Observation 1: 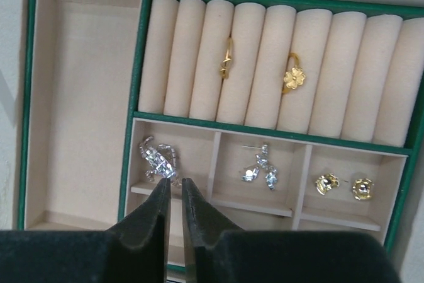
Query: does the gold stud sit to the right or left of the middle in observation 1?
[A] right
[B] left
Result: [A] right
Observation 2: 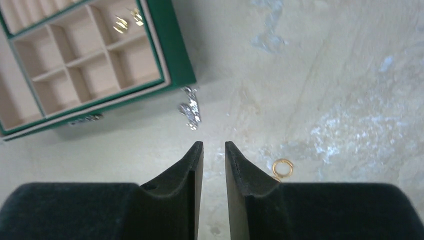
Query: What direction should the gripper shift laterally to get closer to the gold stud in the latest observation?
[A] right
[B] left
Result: [B] left
